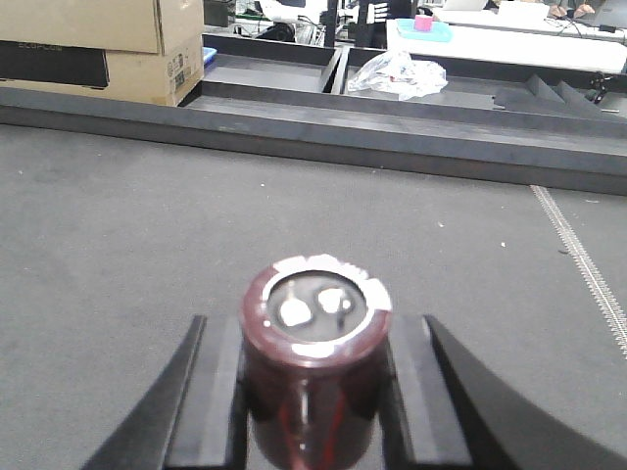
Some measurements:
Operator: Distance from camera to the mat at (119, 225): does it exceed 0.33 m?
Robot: Yes
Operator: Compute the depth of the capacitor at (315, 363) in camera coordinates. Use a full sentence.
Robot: The picture puts the capacitor at (315, 363) at a depth of 0.088 m.
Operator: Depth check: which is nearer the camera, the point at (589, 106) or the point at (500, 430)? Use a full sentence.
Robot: Of the point at (589, 106) and the point at (500, 430), nearest the camera position is the point at (500, 430).
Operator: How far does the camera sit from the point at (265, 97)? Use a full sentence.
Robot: Seen from the camera, the point at (265, 97) lies at a depth of 1.182 m.
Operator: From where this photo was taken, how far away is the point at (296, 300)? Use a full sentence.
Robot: From the viewpoint of this photo, the point at (296, 300) is 0.098 m away.
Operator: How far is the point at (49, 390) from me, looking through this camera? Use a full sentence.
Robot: The point at (49, 390) lies at roughly 0.471 m from the camera.
